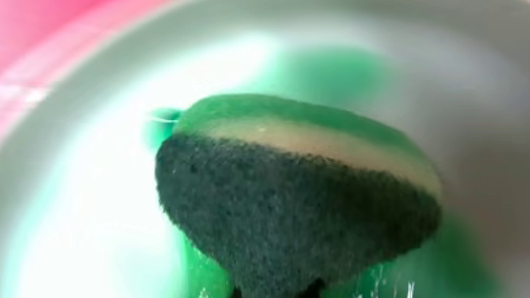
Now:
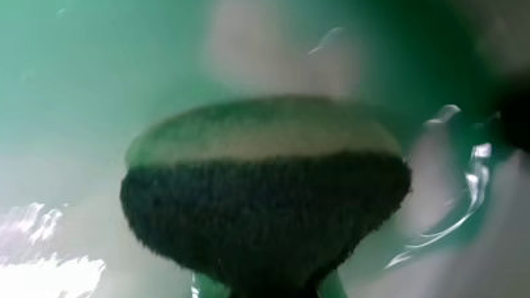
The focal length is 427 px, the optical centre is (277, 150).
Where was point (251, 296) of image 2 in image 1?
on the gripper
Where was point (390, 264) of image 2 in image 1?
out of view
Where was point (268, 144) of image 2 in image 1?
moved
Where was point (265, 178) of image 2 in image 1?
moved
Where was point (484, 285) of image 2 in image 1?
out of view
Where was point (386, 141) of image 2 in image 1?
moved
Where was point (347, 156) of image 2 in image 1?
moved
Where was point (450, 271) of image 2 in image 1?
out of view
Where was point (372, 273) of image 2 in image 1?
out of view
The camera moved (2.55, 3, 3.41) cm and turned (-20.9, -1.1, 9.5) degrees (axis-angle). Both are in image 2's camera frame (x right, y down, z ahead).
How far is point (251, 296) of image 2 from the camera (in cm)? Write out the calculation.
Match in image 1: it moves with the camera, so can't triangulate
Estimated depth ≈ 7.8 cm
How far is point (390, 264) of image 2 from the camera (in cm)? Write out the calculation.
Match in image 1: out of view, so can't triangulate
Estimated depth ≈ 11.6 cm
